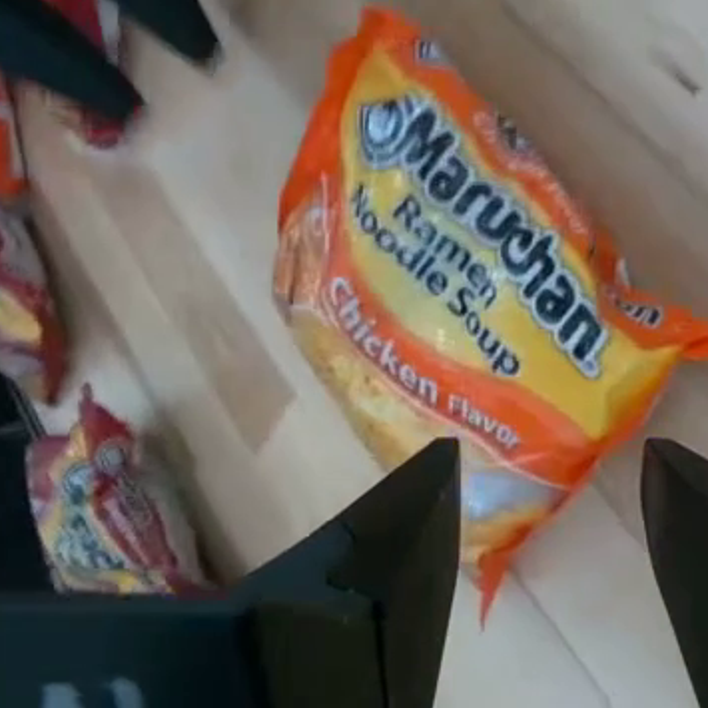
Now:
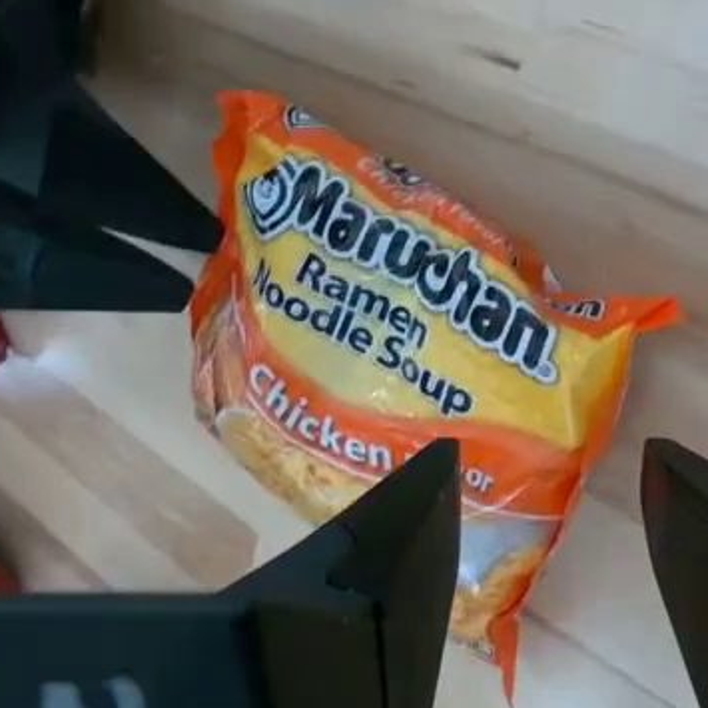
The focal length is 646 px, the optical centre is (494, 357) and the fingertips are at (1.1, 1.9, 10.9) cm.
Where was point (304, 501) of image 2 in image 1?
[349, 406]
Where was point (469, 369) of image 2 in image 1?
[525, 340]
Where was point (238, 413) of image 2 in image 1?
[311, 312]
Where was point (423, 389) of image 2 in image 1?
[480, 344]
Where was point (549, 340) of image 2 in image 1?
[600, 340]
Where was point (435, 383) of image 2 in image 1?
[492, 342]
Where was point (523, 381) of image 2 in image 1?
[568, 368]
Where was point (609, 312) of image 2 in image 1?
[664, 324]
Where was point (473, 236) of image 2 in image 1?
[561, 220]
